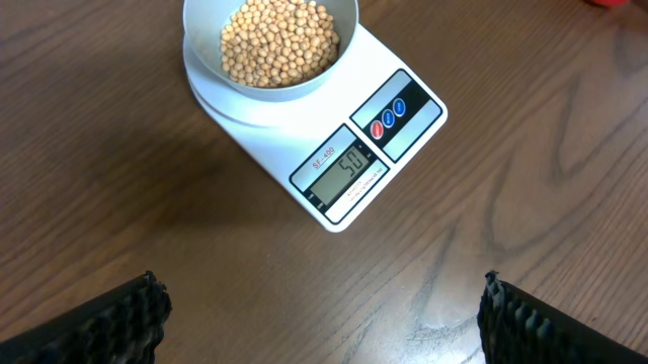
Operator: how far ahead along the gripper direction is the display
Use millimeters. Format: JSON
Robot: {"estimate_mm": 181}
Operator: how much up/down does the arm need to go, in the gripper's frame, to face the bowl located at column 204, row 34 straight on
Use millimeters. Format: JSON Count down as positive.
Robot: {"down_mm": -64}
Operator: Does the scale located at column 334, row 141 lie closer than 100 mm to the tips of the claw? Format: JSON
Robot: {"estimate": false}
